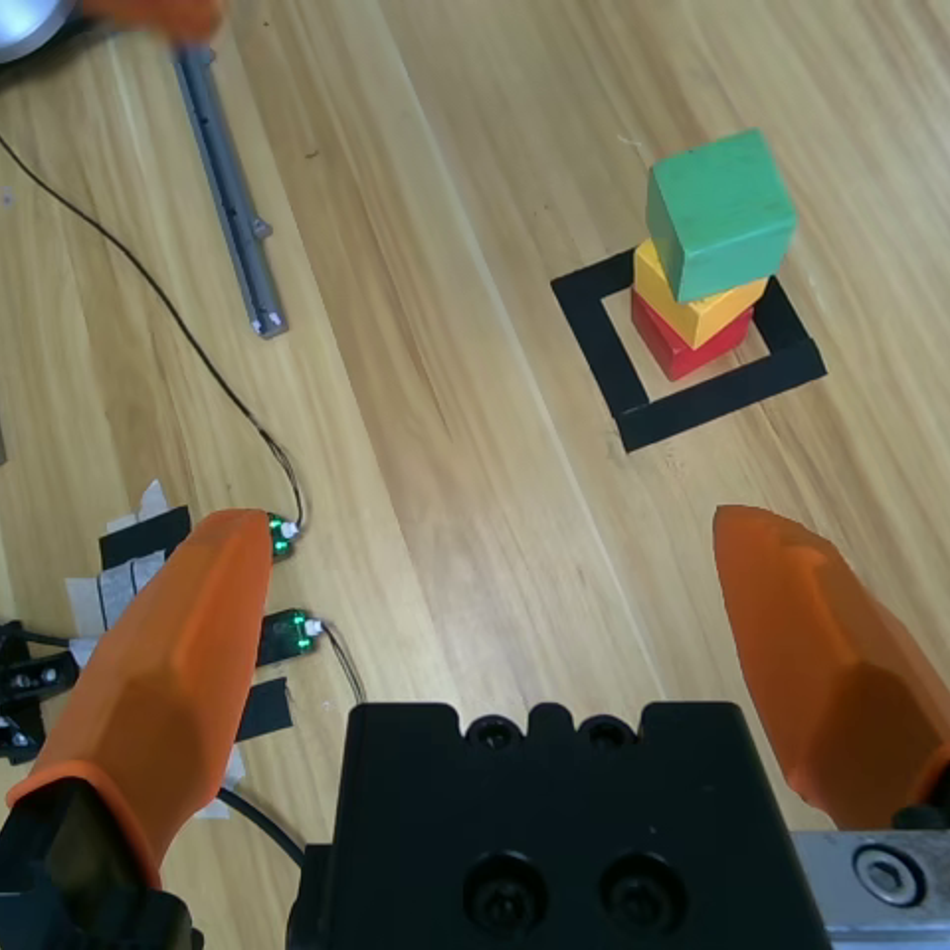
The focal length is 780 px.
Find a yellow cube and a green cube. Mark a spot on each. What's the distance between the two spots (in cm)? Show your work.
Yellow cube: pixel (697, 321), depth: about 31.4 cm
Green cube: pixel (721, 206), depth: about 27.3 cm
Difference across the image: about 3.2 cm
Depth difference = 31.4 - 27.3 = 4.1 cm
Total distance = sqrt(difference across the image^2 + depth difference^2) = sqrt(3.2^2 + 4.1^2) = 5.2 cm
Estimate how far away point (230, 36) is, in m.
0.49
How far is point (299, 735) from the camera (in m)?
0.39
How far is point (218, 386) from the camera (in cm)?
43.6
